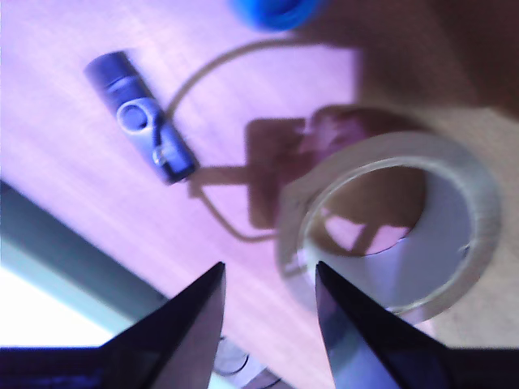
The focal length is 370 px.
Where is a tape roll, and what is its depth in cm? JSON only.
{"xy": [422, 275], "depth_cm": 19.0}
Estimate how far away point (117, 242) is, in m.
0.222
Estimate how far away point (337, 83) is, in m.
0.187
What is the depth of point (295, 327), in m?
0.252
